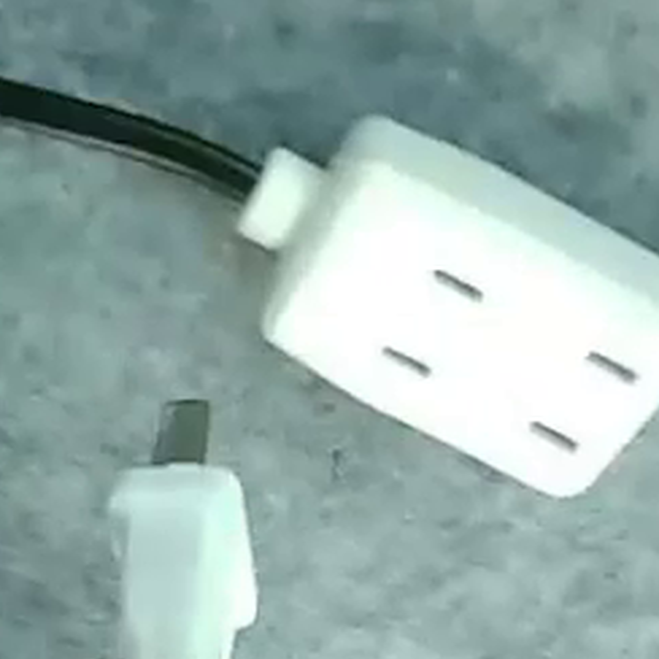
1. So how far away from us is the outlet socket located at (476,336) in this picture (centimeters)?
14.6cm
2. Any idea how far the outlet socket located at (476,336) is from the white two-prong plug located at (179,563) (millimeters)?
46mm
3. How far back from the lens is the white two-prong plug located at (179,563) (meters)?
0.131m
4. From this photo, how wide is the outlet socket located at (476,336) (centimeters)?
3.3cm
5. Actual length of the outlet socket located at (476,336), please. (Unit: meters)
0.056m
